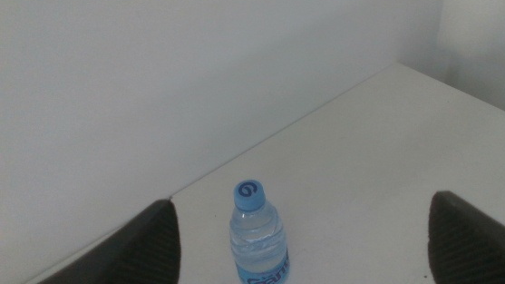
[request] Do you need to move left to be aligned with the bottle? (Y/N)
[reply] Y.
[request] Range to the bottle in mm? Just the number.
[reply] 431
